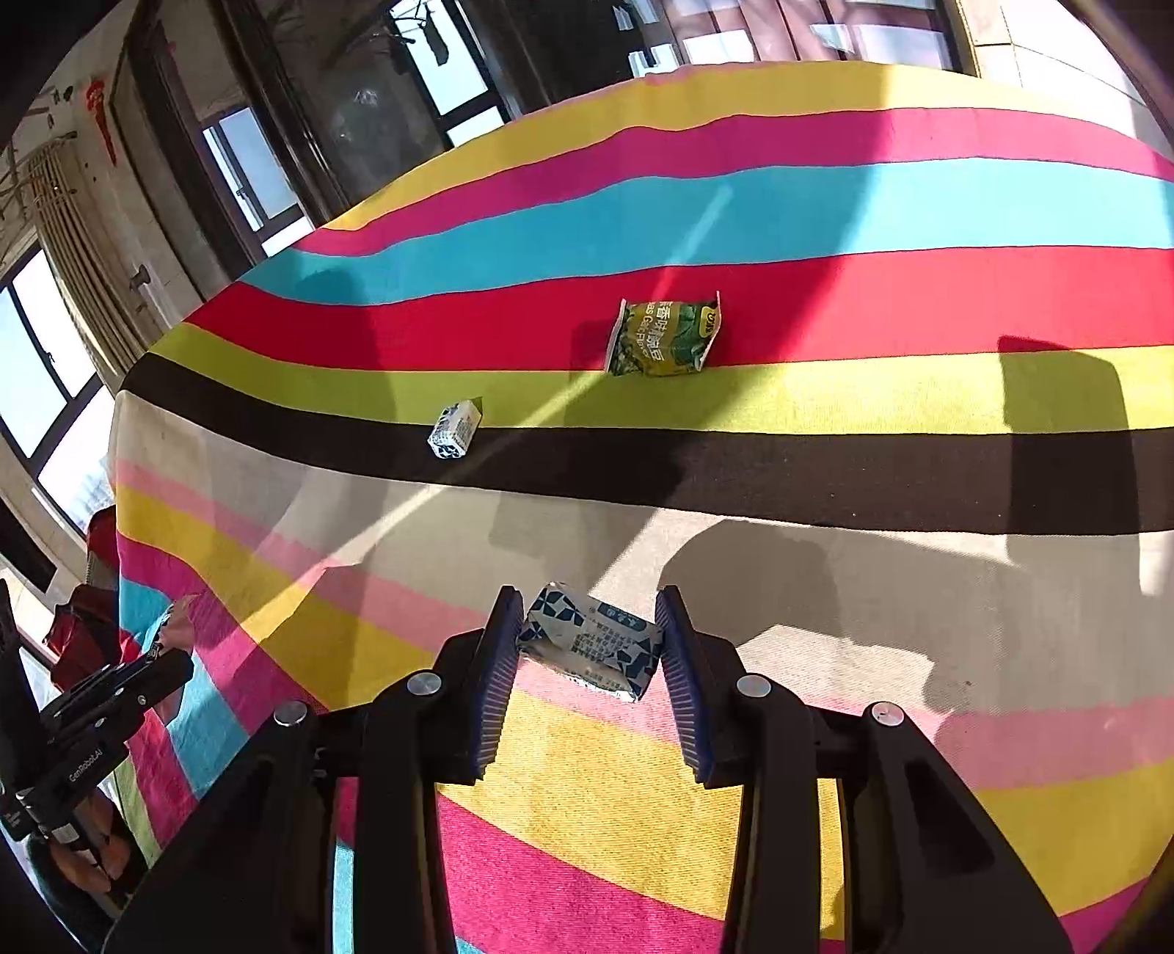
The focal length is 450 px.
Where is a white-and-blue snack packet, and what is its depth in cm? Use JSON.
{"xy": [591, 646], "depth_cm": 10.7}
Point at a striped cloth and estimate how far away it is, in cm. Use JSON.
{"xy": [880, 478], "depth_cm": 14.4}
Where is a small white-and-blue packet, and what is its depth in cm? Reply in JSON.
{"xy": [456, 430], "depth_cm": 24.1}
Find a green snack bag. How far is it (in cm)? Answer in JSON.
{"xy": [664, 338], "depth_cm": 21.5}
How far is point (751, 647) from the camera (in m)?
0.12
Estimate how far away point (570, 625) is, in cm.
11.0
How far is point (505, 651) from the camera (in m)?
0.10
